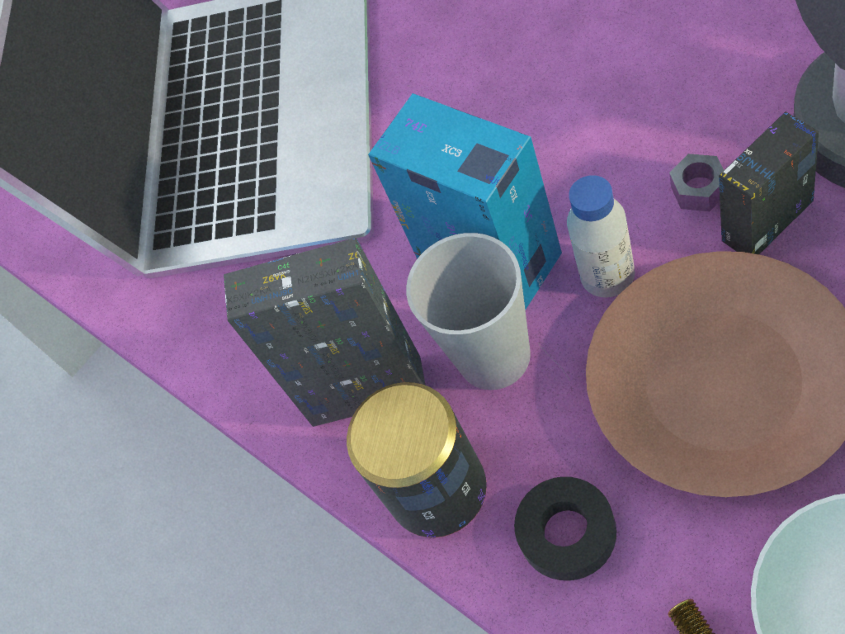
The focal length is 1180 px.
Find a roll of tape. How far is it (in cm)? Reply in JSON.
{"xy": [578, 553], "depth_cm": 79.3}
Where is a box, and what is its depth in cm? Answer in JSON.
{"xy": [323, 328], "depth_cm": 79.0}
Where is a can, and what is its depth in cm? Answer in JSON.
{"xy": [417, 459], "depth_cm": 75.4}
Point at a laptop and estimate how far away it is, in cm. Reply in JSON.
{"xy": [190, 126], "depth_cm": 107.6}
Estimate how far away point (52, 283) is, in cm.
104.3
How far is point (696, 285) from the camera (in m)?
0.87
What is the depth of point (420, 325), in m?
0.93
